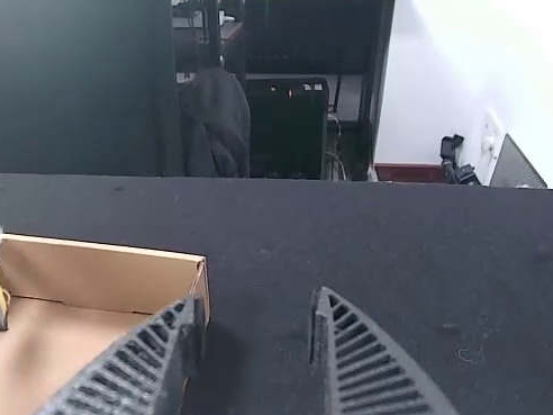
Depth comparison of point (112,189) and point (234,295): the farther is point (112,189).
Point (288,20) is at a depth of 1527 millimeters.
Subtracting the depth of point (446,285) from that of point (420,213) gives 63 millimeters.
